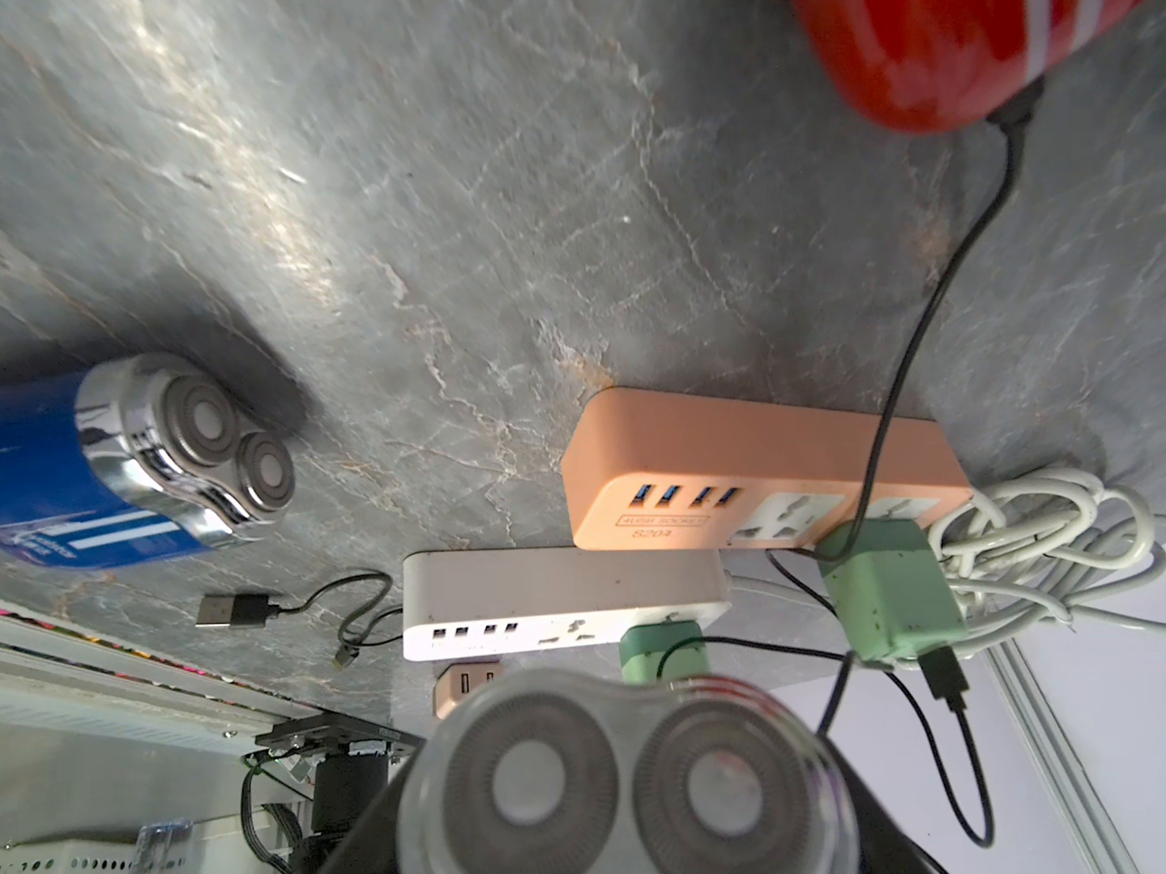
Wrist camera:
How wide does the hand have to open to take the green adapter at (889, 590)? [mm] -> 44 mm wide.
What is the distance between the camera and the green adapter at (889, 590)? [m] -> Depth: 0.20 m.
